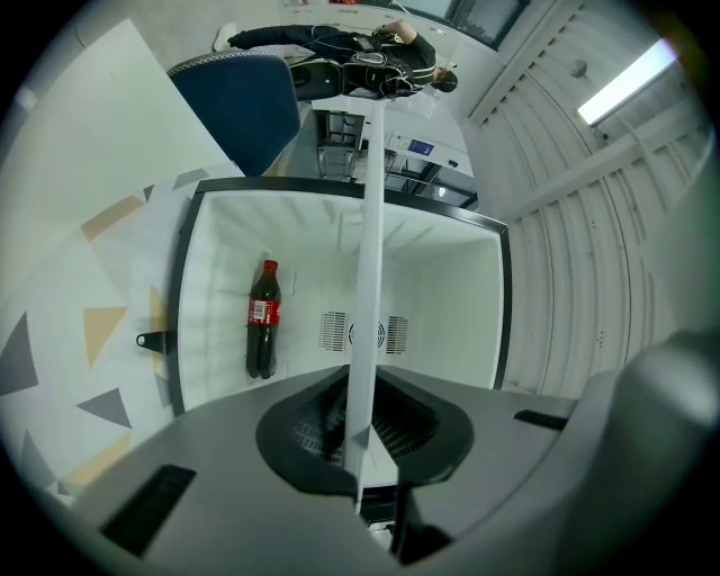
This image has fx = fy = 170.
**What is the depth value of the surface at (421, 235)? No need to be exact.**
23 centimetres

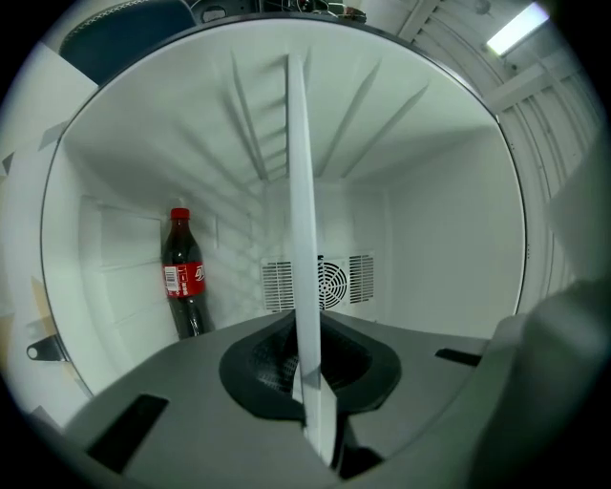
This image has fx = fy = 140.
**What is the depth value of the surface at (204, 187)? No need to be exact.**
19 centimetres

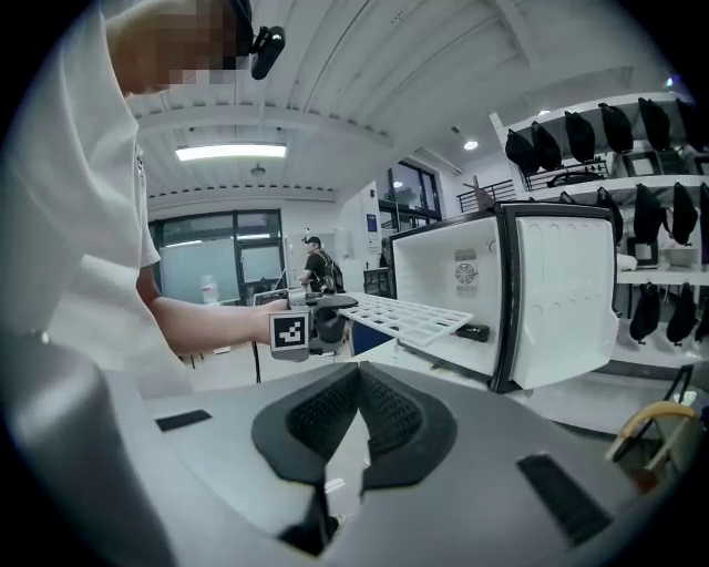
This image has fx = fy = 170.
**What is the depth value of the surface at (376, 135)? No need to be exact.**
172 centimetres

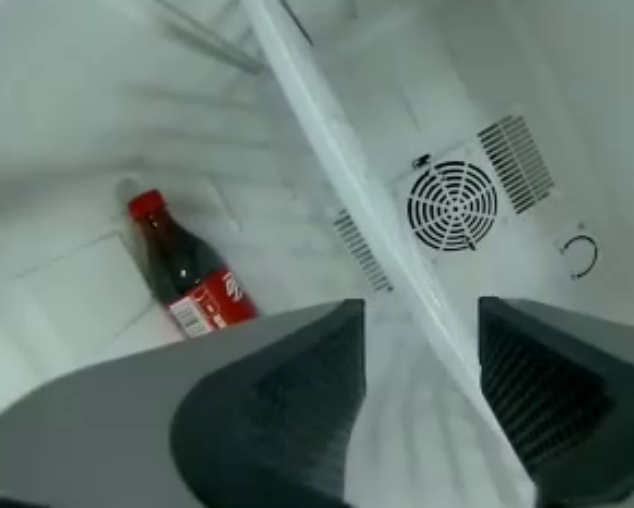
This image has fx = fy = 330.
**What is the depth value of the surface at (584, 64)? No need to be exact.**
15 centimetres

